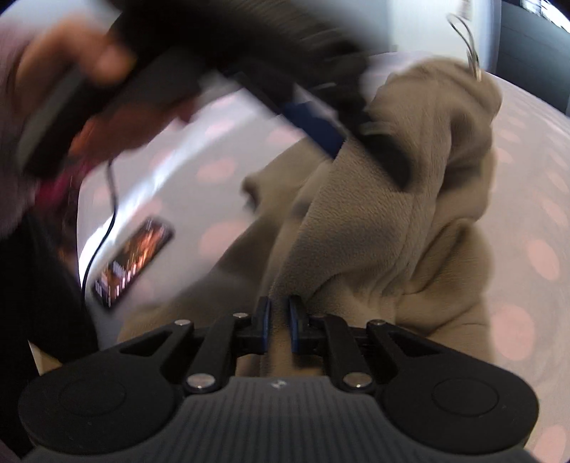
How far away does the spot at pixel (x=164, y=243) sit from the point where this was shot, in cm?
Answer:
37.0cm
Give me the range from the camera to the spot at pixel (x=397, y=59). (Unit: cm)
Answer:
91.9cm
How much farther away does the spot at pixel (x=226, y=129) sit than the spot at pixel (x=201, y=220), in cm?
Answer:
19.6cm
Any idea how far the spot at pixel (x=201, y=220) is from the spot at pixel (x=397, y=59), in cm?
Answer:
114.2cm
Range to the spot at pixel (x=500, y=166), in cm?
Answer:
38.6cm
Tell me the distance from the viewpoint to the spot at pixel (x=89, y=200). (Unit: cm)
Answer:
53.7cm
